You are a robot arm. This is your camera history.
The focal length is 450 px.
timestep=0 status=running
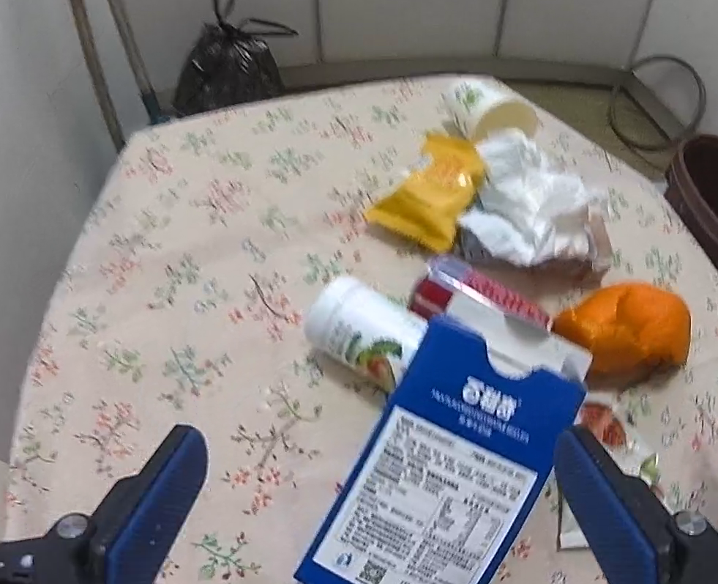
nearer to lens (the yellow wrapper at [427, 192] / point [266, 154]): yellow wrapper at [427, 192]
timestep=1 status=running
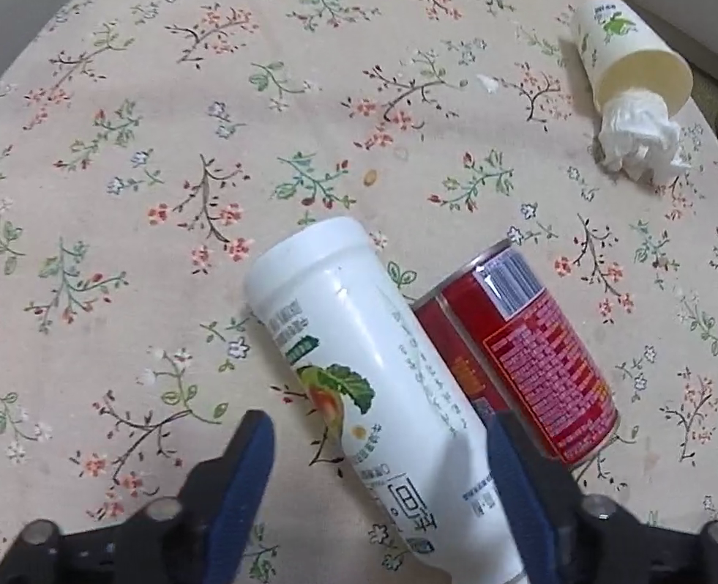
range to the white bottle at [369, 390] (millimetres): 133
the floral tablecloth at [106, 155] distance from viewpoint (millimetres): 190
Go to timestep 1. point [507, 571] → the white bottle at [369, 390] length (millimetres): 77
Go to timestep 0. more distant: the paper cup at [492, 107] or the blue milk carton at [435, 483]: paper cup
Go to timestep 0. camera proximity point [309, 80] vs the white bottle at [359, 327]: white bottle at [359, 327]
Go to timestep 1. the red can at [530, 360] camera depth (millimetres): 141
